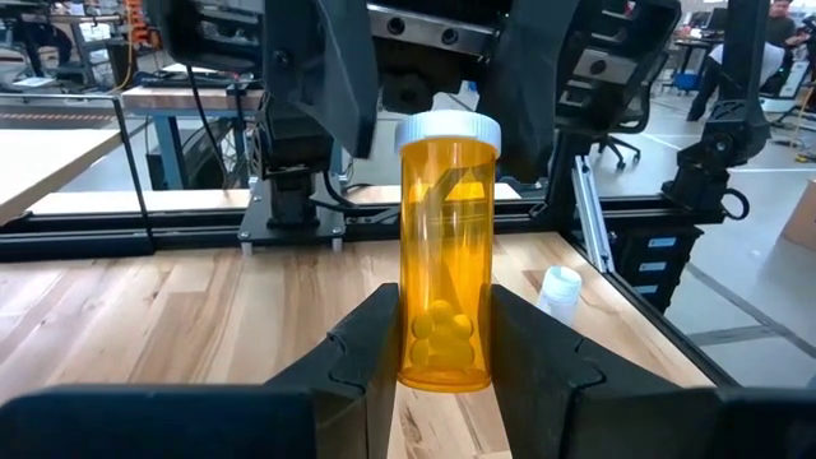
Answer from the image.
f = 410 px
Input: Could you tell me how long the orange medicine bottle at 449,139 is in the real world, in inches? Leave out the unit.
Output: 2.5
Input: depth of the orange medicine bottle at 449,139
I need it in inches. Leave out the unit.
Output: 3.7
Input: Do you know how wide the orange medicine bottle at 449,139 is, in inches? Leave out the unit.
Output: 0.8
